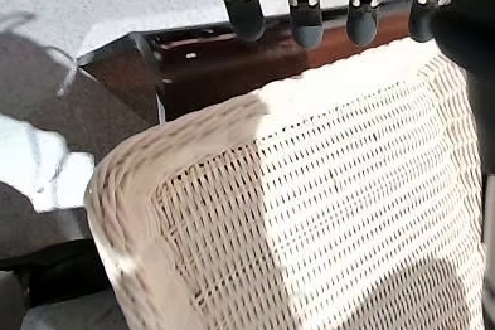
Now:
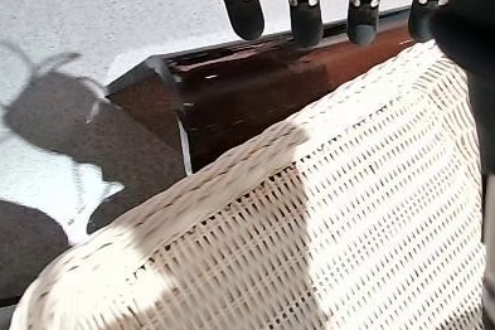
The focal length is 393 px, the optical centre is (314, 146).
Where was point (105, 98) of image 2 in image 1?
[78, 69]
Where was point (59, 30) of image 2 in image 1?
out of view
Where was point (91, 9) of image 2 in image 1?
out of view
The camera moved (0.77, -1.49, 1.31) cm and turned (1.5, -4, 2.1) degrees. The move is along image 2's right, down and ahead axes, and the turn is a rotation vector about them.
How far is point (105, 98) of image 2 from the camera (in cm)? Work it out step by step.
Match in image 1: (78, 69)
Lens distortion: small
Without the rotation = (78, 69) rotated by (-1.5, 4, -2.1) degrees = (112, 90)
Parallax in y = 90 - 98 = -8 px, too small to triangulate
Estimated depth ~ 54.7 cm
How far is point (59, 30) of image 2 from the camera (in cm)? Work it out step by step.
Match in image 1: out of view, so can't triangulate
Estimated depth ~ 52.8 cm
